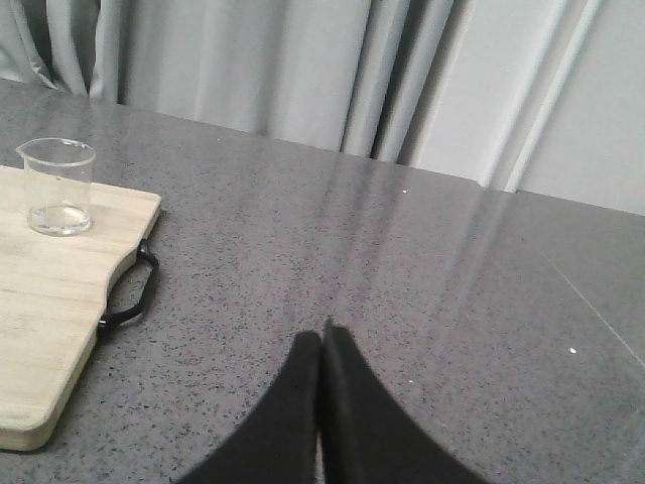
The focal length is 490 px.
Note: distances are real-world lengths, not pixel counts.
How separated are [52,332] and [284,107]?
21.98 inches

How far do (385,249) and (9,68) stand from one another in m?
0.611

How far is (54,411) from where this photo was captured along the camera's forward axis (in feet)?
0.819

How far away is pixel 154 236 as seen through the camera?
0.445 meters

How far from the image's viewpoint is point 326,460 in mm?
105

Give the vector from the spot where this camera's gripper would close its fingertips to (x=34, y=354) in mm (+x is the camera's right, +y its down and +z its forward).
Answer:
(-160, 36, 155)

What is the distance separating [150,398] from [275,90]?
575 mm

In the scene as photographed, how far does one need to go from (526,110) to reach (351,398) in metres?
0.784

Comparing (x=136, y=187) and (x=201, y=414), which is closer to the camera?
(x=201, y=414)

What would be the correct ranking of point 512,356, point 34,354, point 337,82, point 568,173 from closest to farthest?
point 34,354 < point 512,356 < point 337,82 < point 568,173

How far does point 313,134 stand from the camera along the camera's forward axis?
30.99 inches

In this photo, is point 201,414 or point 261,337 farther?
point 261,337

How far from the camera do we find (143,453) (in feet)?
0.838

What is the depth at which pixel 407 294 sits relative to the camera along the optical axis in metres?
0.455

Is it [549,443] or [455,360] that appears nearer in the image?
[549,443]

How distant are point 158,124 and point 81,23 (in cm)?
16.9

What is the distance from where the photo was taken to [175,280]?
39.1cm

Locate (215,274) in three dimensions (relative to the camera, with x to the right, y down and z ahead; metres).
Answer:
(-0.093, 0.037, 0.413)

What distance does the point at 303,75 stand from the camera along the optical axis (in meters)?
0.749

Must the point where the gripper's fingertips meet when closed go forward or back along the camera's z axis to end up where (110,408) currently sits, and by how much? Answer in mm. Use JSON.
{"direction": "forward", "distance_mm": 157}

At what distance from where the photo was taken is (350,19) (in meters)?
0.702

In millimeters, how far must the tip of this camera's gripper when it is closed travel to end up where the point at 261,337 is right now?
247

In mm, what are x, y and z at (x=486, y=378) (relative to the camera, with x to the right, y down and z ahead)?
(120, 111, 372)

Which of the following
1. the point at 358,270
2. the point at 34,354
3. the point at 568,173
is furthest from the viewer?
the point at 568,173

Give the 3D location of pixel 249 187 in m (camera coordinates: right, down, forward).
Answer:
(-0.092, -0.053, 0.594)

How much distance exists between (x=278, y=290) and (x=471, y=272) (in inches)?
8.86

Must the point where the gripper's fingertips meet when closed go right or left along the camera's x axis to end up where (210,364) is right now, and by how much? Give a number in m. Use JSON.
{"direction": "left", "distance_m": 0.076}
